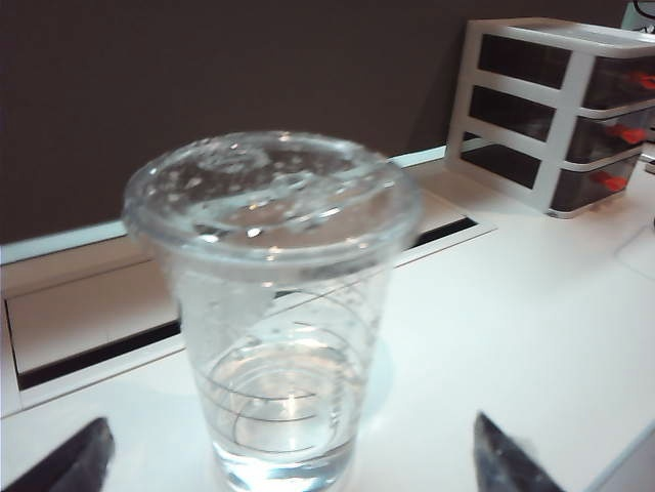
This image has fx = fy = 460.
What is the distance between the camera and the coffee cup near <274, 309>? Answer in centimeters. Close to 13.4 cm.
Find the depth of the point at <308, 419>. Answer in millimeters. I'd estimate 174 mm.
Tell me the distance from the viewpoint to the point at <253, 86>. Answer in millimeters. Close to 383 mm.
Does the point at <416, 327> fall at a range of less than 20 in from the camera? Yes.
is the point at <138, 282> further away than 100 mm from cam Yes.
